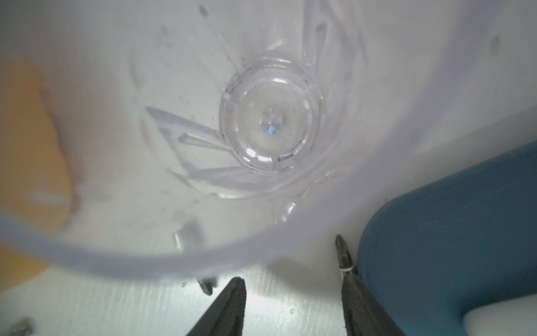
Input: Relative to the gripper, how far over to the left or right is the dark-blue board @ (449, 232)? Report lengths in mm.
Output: Roughly 92mm right.
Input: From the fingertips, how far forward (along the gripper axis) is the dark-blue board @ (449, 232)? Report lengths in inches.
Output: That'd be 0.7in.
